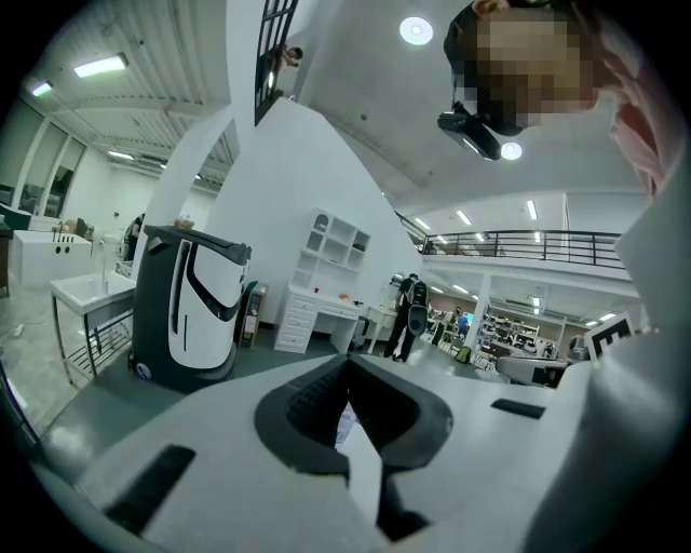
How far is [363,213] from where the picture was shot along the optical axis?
2.700 m

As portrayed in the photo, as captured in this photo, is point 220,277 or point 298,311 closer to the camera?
point 220,277

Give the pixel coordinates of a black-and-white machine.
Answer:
[190,314]

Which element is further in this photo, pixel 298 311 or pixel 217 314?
pixel 298 311

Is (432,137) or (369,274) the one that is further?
(432,137)

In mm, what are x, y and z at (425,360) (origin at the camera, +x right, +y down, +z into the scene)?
(1678, 1785, 3033)

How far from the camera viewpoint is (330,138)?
7.455 ft

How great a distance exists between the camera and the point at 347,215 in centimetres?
256.7

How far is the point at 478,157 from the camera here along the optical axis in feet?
12.222

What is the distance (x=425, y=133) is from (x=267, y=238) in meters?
5.772

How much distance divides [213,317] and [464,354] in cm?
511.4

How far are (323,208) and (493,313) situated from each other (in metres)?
5.182

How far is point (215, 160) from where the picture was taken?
2393 mm

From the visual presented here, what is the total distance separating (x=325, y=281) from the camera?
2502 millimetres

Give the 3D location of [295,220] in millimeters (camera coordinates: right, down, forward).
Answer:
(-741, -798, 2235)

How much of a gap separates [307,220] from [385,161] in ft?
17.103

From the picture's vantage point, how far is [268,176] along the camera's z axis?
198.7cm

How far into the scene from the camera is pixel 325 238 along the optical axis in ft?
7.396
